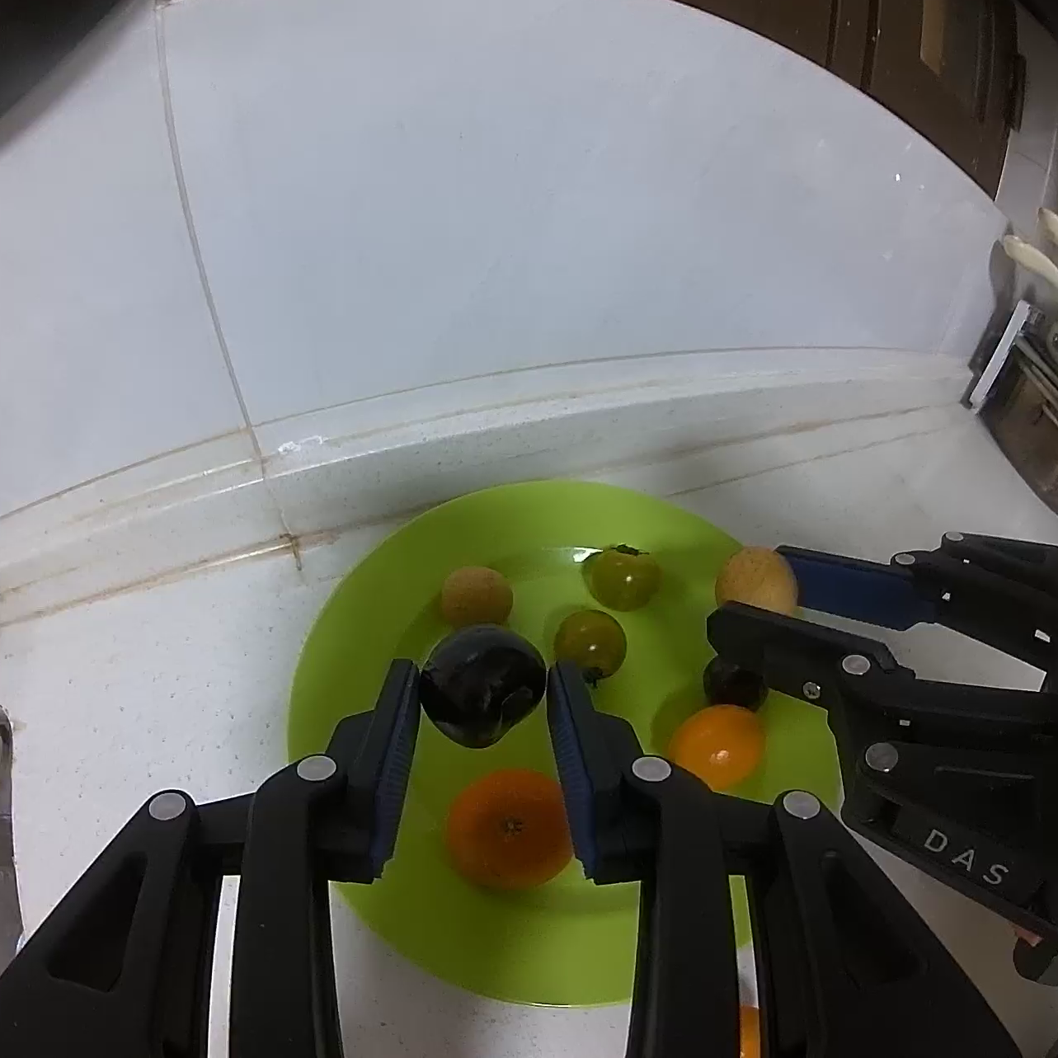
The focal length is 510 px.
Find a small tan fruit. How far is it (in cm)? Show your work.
Location: (477, 594)
Opposite edges: (439, 599), (512, 592)
Span in the image = √((512 − 439)² + (599 − 592)²) = 73 px
Physical span ≈ 2.9 cm
Depth = focal length × physical span / span in the image = 510 × 2.9 / 73 = 20.3 cm
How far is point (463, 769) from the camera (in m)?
0.171
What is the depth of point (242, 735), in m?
0.180
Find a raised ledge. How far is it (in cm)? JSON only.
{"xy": [490, 432], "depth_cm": 23.2}
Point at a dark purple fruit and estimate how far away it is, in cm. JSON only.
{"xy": [483, 685], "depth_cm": 10.7}
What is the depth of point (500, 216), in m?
0.164
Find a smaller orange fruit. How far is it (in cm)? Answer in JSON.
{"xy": [718, 747], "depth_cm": 14.9}
